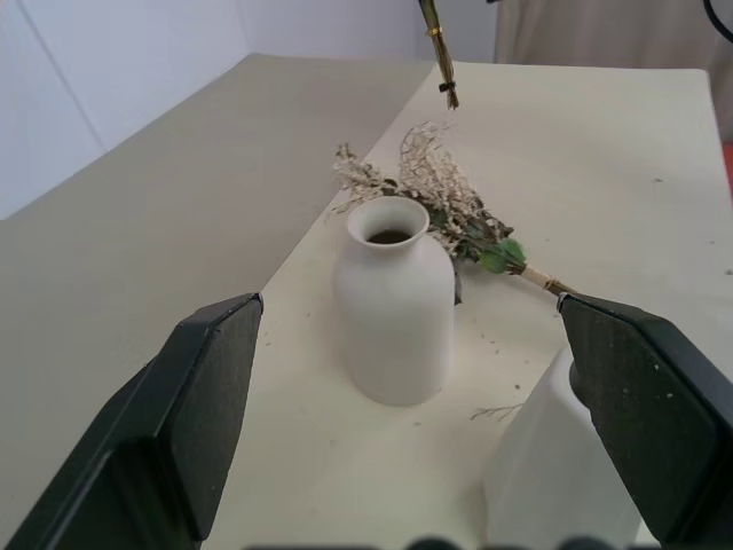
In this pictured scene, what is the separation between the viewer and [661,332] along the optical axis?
73mm

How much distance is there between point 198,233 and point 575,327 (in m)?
0.450

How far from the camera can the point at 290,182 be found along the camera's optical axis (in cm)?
53.0

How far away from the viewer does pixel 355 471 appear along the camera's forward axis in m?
0.276

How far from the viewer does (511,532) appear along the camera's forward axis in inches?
8.17

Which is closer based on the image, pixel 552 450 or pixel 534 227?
pixel 552 450

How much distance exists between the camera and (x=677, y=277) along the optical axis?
0.360 meters

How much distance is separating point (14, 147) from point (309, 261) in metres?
0.419

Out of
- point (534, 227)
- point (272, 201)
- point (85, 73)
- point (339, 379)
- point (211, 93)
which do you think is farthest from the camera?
point (211, 93)

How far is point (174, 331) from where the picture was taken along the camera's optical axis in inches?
3.00

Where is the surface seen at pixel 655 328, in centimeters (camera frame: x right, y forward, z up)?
(4.7, 7.4, -0.8)

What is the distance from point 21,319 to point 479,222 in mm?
430

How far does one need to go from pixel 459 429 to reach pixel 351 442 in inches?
2.78

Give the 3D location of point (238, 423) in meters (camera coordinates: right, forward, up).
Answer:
(-0.026, 0.089, -0.029)

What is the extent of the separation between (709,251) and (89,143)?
0.745 metres

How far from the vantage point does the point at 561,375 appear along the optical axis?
15.5cm

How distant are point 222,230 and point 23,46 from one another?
0.343 m

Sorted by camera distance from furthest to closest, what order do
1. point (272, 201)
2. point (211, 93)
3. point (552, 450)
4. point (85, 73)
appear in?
point (211, 93) → point (85, 73) → point (272, 201) → point (552, 450)

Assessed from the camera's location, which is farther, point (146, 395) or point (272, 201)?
point (272, 201)

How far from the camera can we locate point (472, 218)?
36.8 cm

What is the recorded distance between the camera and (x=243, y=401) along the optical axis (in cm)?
9.2

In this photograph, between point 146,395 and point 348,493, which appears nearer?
point 146,395

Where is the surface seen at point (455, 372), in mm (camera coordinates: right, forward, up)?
(61, 318, -67)
